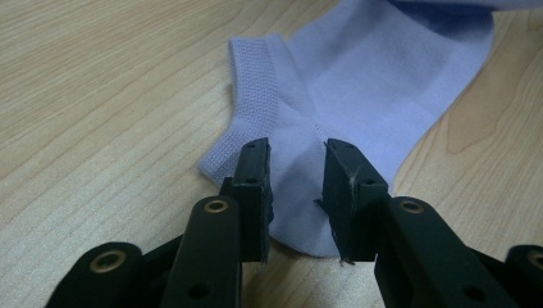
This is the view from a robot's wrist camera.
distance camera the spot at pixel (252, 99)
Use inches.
4.2

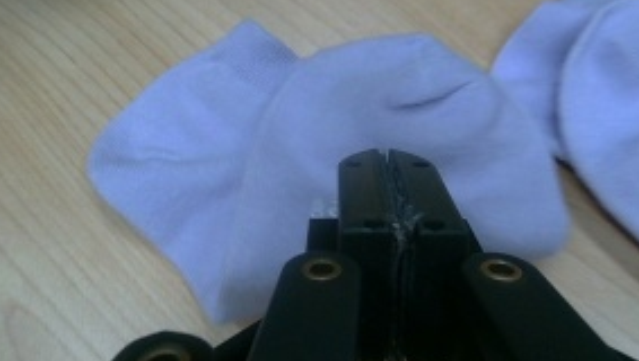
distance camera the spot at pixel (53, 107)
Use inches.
6.3

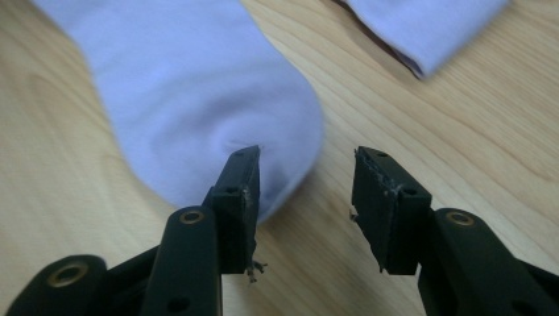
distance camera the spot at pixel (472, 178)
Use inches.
4.9

